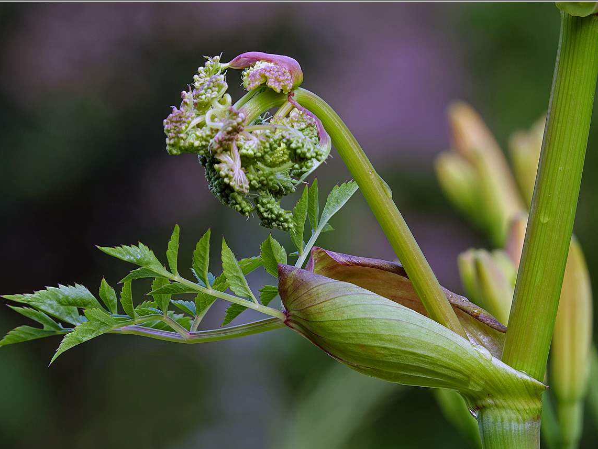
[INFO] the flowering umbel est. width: 58 millimetres.
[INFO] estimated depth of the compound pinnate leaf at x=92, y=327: 249 millimetres.
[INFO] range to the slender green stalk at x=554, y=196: 226 millimetres.
